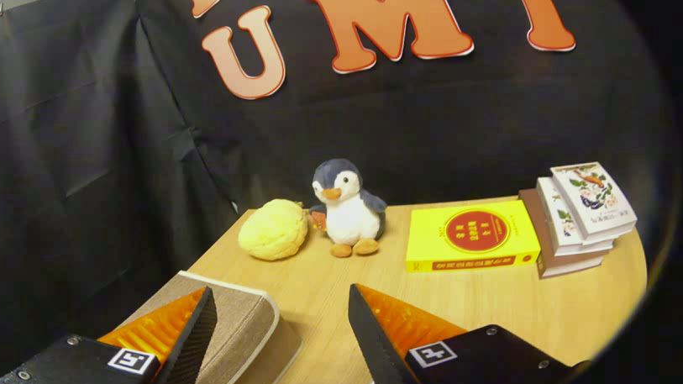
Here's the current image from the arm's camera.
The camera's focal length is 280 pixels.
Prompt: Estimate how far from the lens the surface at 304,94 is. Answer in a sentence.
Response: The camera sees the surface at 304,94 at a depth of 29.3 inches.

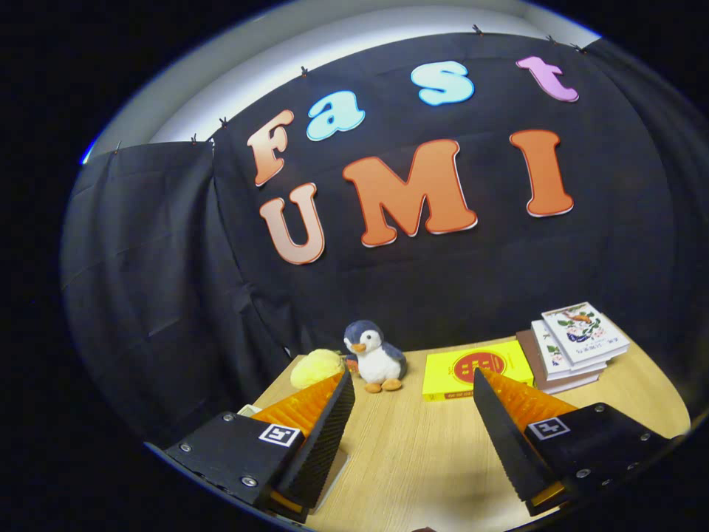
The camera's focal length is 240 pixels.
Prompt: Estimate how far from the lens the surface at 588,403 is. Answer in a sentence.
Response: The camera sees the surface at 588,403 at a depth of 8.7 inches.

